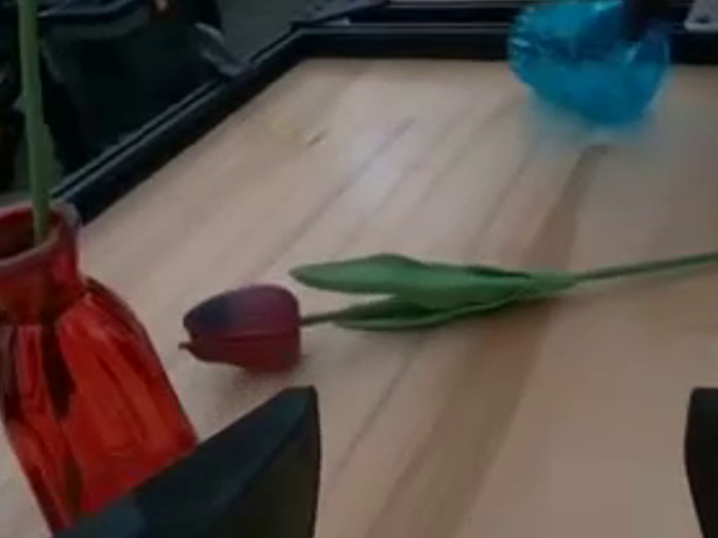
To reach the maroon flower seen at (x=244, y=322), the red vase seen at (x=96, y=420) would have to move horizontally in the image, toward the right.
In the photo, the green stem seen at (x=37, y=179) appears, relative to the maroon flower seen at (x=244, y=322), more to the left.
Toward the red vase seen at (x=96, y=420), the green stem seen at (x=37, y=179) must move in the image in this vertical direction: down.
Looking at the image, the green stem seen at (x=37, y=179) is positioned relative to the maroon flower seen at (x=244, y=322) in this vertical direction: up.
